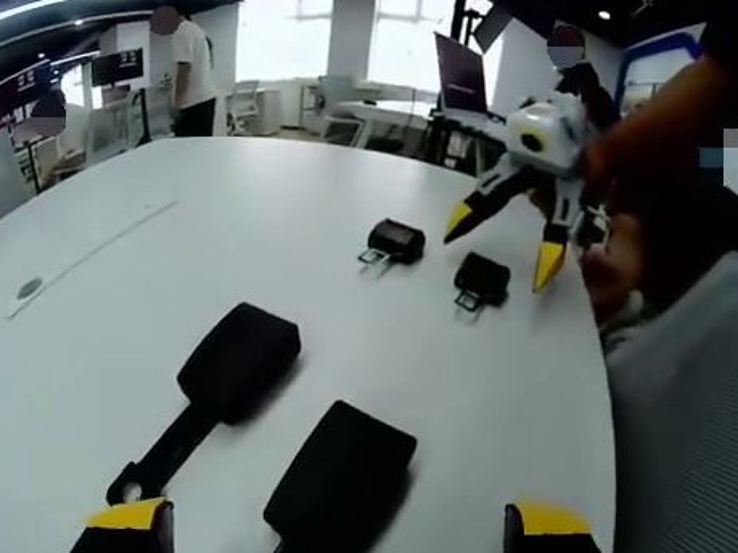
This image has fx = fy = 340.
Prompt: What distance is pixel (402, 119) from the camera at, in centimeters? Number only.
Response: 198.3

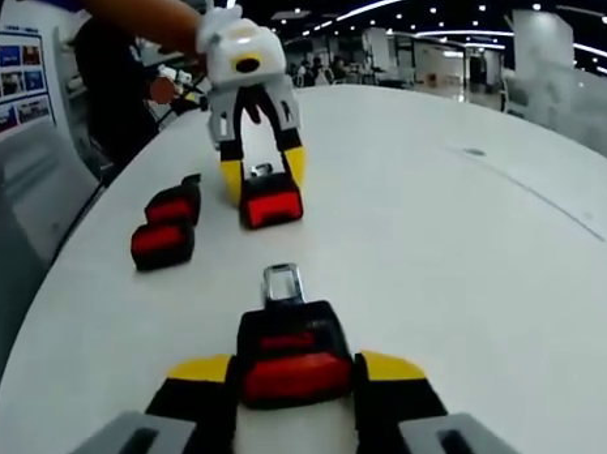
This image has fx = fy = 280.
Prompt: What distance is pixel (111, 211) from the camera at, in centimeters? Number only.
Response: 31.5

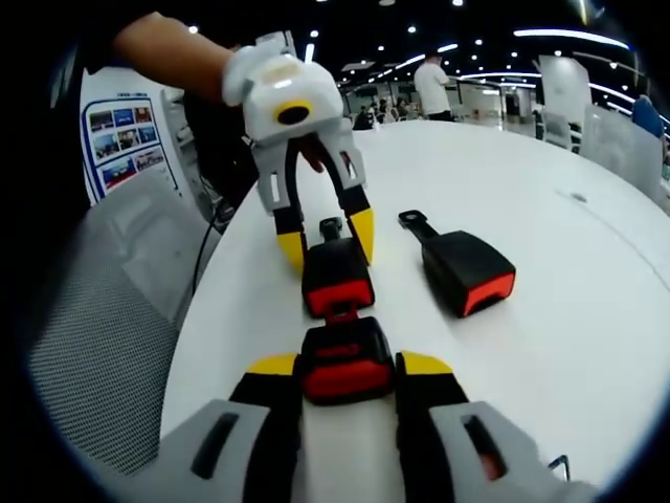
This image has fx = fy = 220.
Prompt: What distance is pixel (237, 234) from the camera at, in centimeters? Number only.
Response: 33.2

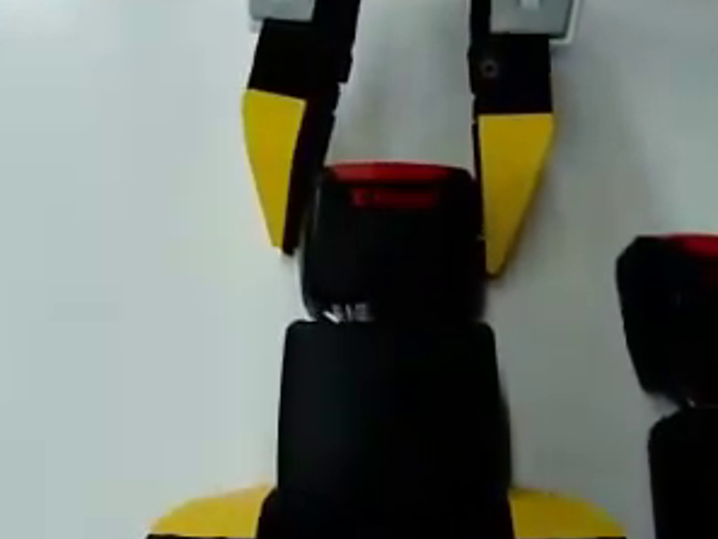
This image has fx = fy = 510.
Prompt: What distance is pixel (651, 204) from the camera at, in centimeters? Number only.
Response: 16.5

